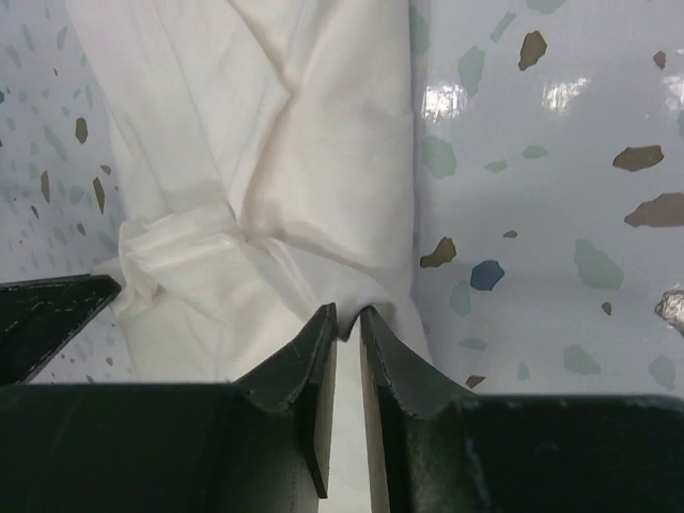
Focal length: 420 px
How much extra depth does point (430, 341) have over point (535, 34)? Answer in cm. Answer in JSON.
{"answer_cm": 6}
How much extra depth does point (469, 364) have over point (491, 191)? Answer in cm. Answer in JSON.
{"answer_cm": 3}
Need the closer of point (321, 34) and point (252, 255) to the camera. Answer in JSON.
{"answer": "point (321, 34)"}
Range to point (358, 231)? Answer in cm. Answer in JSON.
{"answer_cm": 17}
